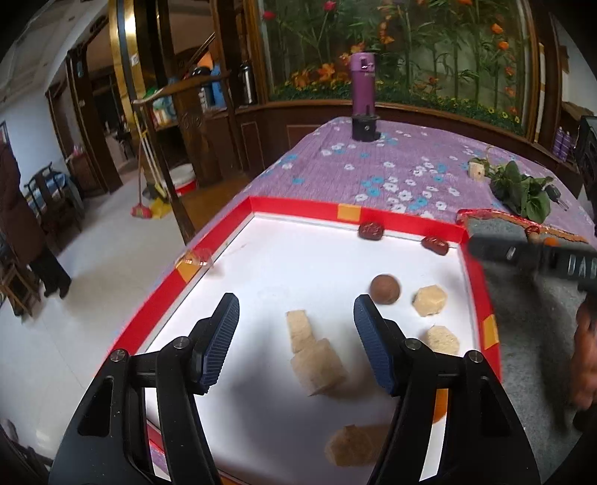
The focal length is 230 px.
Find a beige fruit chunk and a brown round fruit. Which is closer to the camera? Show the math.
Beige fruit chunk: at (299, 330), depth ≈ 13.7 cm
Brown round fruit: at (385, 288), depth ≈ 15.9 cm
Depths: 13.7 < 15.9
Closer to the camera: beige fruit chunk
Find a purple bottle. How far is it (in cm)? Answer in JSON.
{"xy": [364, 97], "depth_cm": 48.8}
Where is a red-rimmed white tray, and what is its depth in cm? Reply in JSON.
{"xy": [299, 209], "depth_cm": 26.8}
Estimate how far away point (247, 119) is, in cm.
132.2
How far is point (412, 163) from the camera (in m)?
0.39
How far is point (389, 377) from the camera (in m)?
0.06
